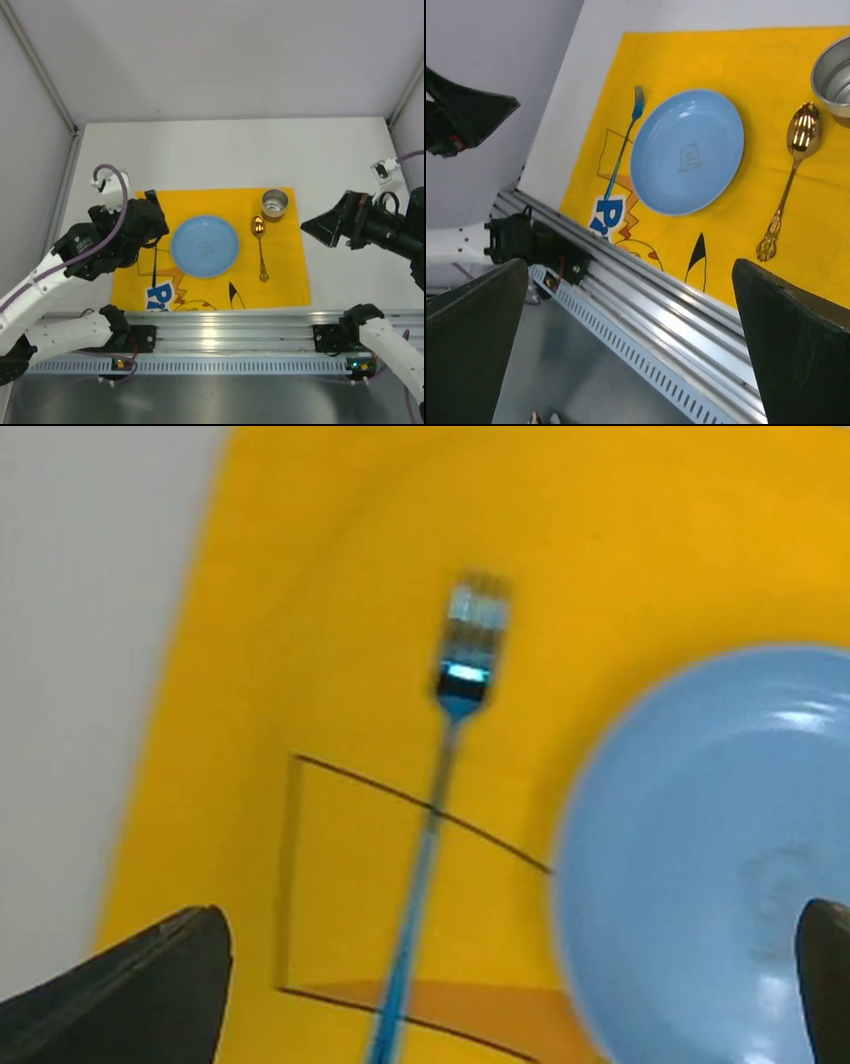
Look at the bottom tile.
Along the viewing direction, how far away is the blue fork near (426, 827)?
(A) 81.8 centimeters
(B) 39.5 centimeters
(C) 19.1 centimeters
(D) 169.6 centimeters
B
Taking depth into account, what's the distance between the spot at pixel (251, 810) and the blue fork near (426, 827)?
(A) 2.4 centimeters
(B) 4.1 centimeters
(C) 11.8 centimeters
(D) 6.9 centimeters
D
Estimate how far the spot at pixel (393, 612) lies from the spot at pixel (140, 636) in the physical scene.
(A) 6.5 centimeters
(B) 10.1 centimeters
B
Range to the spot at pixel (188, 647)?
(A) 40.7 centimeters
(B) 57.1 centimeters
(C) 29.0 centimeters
A
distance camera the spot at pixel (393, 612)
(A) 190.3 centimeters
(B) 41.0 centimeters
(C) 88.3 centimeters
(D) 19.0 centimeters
B
